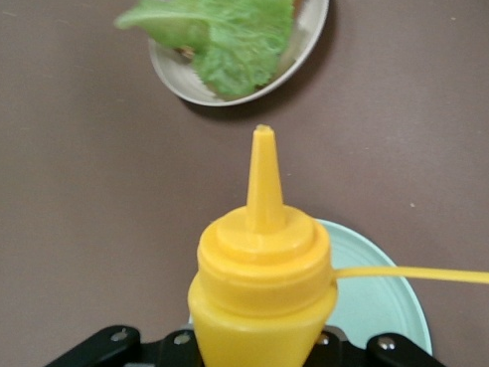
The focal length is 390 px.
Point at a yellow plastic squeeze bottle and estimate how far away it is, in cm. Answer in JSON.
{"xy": [262, 290], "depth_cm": 9.7}
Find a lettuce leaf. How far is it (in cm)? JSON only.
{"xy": [236, 29], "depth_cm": 35.6}
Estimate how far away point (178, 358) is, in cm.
10.7
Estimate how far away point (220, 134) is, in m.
0.389
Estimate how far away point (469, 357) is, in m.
0.276
